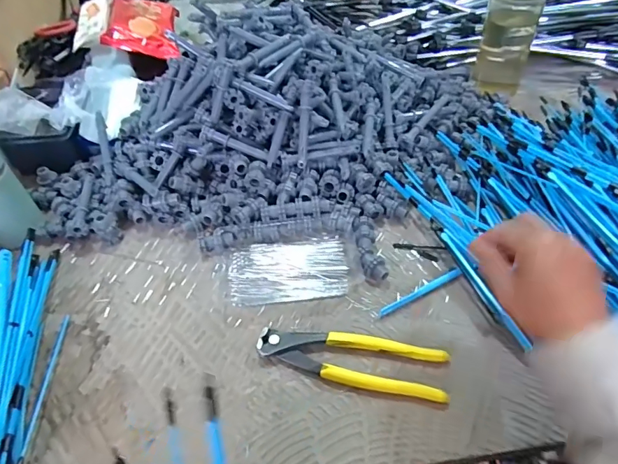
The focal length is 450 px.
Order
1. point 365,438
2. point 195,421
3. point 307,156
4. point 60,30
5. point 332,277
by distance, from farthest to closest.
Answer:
point 60,30, point 307,156, point 332,277, point 365,438, point 195,421

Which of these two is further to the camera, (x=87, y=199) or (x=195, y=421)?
(x=87, y=199)

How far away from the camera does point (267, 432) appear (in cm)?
36.7

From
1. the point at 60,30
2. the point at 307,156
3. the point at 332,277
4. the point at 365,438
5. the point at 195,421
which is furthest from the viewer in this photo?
the point at 60,30

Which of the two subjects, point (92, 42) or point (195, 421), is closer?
point (195, 421)

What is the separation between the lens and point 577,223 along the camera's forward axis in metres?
0.429

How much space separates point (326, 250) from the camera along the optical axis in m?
0.485

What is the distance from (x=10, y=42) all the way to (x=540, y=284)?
30.58 inches

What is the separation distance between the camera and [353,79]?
1.828 ft

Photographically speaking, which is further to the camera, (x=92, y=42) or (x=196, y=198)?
(x=92, y=42)

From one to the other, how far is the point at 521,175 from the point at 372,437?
31.4 cm

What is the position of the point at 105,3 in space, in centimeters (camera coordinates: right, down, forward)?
(-33.5, -37.7, 73.4)

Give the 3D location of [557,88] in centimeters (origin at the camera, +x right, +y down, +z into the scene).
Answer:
(36.7, -21.2, 65.7)

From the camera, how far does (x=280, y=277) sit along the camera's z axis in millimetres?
471

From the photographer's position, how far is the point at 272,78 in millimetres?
515

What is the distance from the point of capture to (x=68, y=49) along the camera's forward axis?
70.0cm

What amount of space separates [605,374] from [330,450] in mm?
203

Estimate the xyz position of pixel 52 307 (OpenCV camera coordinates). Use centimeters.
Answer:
(-26.6, 7.8, 46.0)

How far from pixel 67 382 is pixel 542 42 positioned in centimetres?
74.7

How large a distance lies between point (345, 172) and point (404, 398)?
24.7 cm

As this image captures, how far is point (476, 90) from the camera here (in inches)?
25.48

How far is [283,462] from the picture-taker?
0.352 m

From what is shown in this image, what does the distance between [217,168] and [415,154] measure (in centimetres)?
24.7
